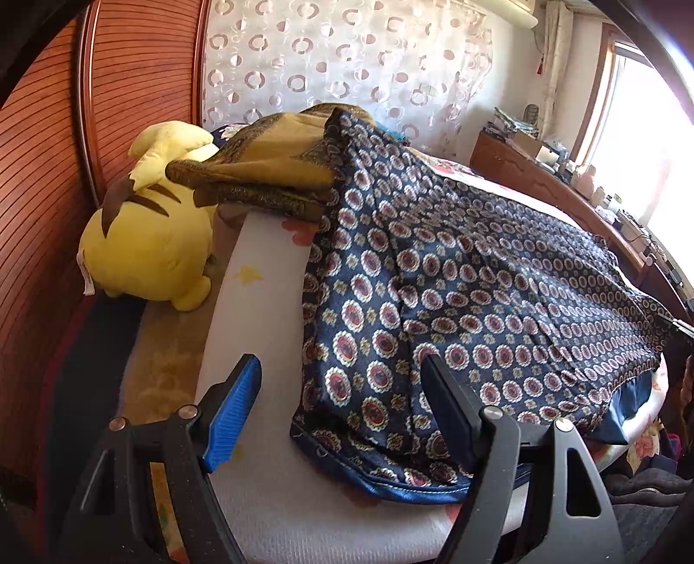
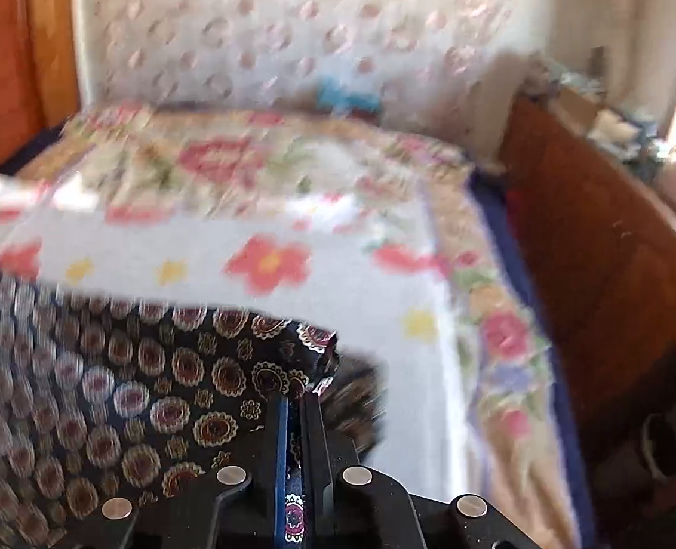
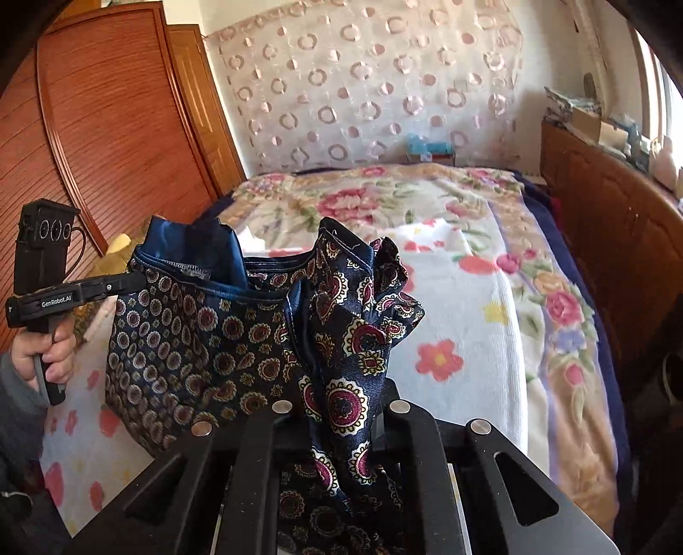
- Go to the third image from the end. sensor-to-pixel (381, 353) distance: 12.6 cm
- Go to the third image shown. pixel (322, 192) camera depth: 115.8 cm
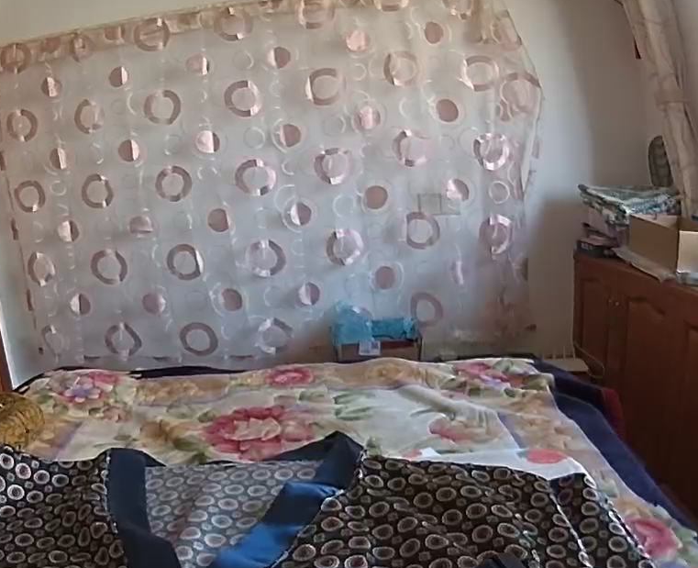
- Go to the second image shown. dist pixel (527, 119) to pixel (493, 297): 126.5 cm
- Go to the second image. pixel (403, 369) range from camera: 30.3 cm
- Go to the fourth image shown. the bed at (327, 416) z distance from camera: 120.8 cm
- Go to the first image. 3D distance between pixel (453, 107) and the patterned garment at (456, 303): 218.0 cm
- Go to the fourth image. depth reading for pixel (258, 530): 37.6 cm
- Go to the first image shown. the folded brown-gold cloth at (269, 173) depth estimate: 18.6 cm
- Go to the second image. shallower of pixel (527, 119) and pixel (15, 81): pixel (15, 81)
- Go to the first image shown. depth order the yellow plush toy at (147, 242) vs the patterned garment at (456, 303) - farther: the yellow plush toy
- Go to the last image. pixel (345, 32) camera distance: 200.7 cm
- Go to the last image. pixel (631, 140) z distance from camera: 210.0 cm
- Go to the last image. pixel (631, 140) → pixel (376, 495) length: 219.1 cm
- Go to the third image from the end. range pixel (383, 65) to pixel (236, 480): 184.2 cm
